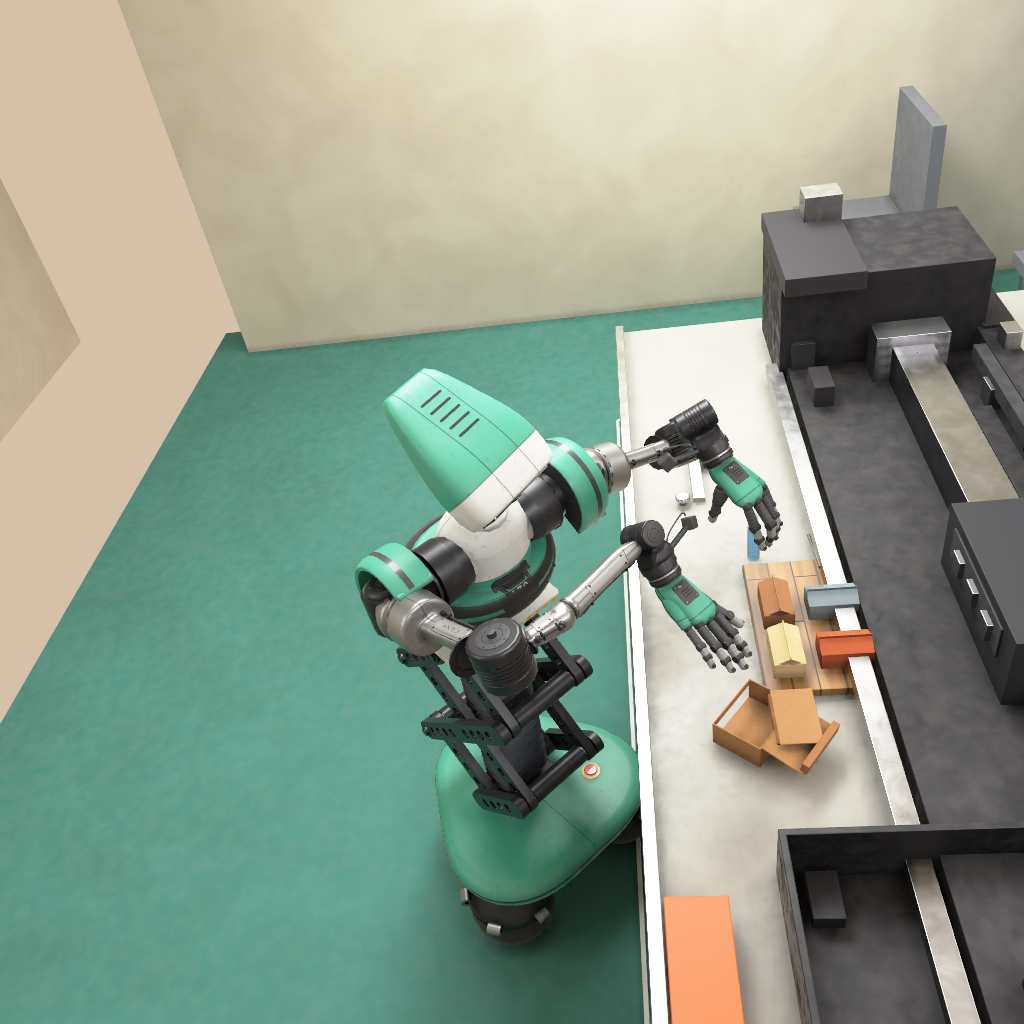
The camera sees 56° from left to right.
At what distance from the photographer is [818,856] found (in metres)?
1.516

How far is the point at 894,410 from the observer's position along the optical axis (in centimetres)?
239.0

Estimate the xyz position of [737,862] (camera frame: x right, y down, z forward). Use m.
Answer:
(0.377, 0.586, 1.599)

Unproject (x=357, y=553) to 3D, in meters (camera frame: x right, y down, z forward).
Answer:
(-0.582, 0.156, 3.604)

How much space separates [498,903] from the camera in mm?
2201

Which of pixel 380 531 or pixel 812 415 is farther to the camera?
pixel 380 531

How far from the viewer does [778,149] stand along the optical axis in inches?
164.94

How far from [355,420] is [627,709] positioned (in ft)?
6.808

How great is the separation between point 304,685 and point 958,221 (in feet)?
7.778

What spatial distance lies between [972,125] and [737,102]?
1007 millimetres

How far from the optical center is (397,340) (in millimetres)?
4861

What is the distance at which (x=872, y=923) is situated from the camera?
58.29 inches

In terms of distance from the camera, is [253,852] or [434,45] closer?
[253,852]

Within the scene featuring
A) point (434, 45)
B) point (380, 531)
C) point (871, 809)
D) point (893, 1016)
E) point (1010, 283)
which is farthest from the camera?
point (1010, 283)

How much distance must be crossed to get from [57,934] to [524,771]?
1.374 meters

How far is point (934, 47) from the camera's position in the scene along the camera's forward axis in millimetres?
3896

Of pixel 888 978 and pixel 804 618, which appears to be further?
pixel 804 618

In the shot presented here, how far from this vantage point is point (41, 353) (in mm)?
5057

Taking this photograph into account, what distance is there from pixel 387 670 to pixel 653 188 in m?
2.546

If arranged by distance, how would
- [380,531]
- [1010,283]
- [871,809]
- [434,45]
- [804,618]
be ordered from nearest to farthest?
[871,809]
[804,618]
[380,531]
[434,45]
[1010,283]

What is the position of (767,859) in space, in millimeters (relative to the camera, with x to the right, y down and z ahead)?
(426, 579, 1595)

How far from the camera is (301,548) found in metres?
3.678

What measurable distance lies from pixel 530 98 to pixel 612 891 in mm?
3222
